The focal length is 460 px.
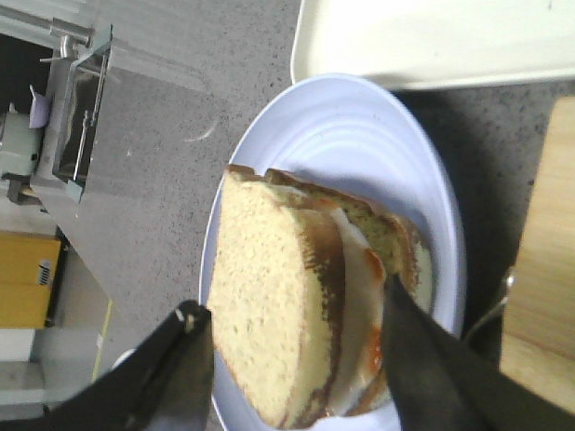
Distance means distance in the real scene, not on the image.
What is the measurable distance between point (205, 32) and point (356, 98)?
0.295 meters

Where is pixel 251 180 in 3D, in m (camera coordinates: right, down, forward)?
(-0.019, -0.019, 0.245)

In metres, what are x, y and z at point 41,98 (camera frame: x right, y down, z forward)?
(-0.899, -0.429, 1.675)

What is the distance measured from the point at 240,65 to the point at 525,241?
29.4 cm

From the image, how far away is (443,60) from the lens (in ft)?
0.701

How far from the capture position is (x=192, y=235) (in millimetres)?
421

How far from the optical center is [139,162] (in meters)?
0.598

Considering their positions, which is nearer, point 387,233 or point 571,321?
point 571,321

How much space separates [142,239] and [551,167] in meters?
0.455

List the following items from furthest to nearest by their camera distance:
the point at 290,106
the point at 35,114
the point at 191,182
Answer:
the point at 35,114 > the point at 191,182 > the point at 290,106

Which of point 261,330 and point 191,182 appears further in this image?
point 191,182

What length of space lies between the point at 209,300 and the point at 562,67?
0.198 meters

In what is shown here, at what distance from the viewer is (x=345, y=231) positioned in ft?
0.683

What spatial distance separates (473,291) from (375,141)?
89 mm

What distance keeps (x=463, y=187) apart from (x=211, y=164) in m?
0.257

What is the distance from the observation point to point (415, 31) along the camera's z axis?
0.758 ft

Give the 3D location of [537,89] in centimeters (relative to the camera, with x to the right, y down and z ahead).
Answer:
(9.6, -4.8, 17.7)

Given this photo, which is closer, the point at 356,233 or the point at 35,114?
the point at 356,233

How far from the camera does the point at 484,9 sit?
0.650 ft

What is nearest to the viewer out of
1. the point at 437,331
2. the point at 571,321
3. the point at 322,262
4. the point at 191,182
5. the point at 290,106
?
the point at 437,331

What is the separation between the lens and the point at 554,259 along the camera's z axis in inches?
6.16

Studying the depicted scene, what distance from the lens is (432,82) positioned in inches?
8.14

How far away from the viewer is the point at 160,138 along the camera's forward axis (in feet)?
1.764
